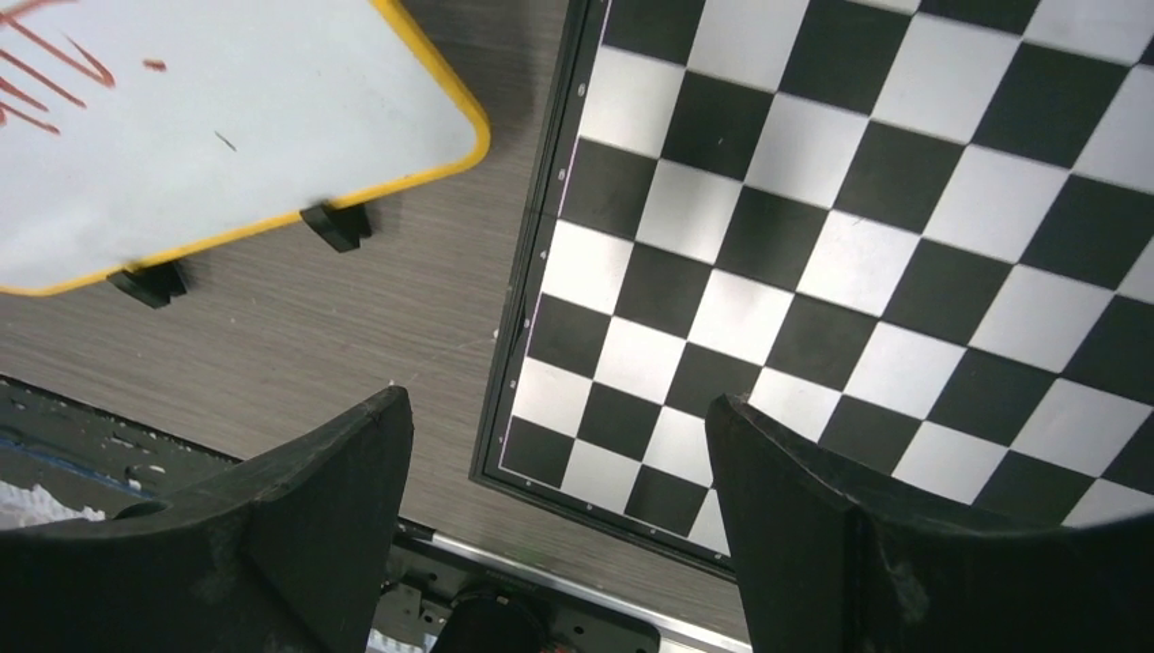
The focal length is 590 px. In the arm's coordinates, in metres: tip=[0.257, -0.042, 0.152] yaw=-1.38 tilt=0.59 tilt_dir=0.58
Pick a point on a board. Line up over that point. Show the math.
Board: at (202, 116)
Spot straight below the gripper: (630, 285)
Error right in the picture ≈ -0.163 m
Error up in the picture ≈ 0.073 m
Picture right, in the arm's axes = (cos(yaw), sin(yaw)) = (cos(-1.38), sin(-1.38)) = (0.190, -0.982)
Picture up, in the arm's axes = (-sin(yaw), cos(yaw)) = (0.982, 0.190)
Move = error right × picture right + error up × picture up = -0.163 × (0.190, -0.982) + 0.073 × (0.982, 0.190) = (0.041, 0.174) m
New position = tip + move = (0.257, -0.042) + (0.041, 0.174) = (0.298, 0.132) m
Length of the move = √(0.041² + 0.174²) = 0.179 m
Lined up already (within 0.02 m)? 0.179 ≥ 0.02, so no
